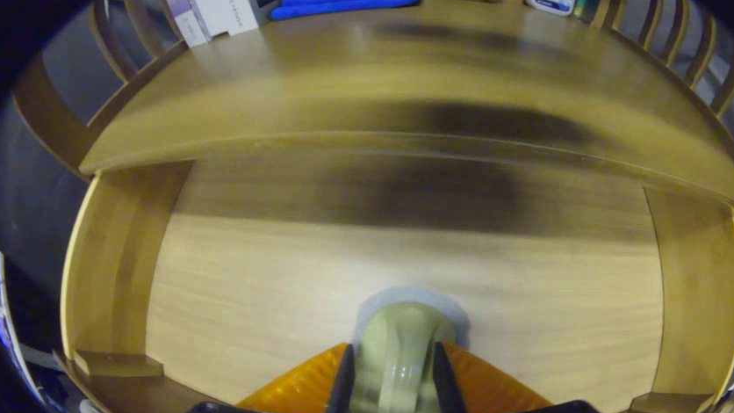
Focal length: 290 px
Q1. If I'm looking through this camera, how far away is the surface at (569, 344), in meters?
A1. 0.143

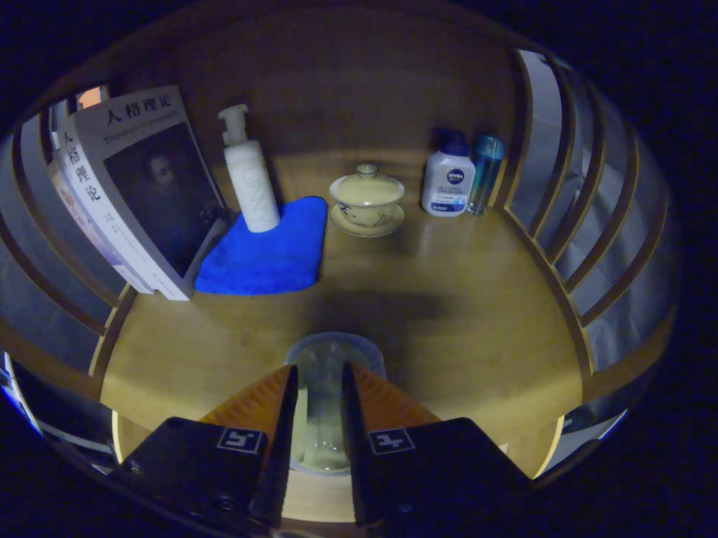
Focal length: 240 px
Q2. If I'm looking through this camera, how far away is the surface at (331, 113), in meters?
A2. 0.219

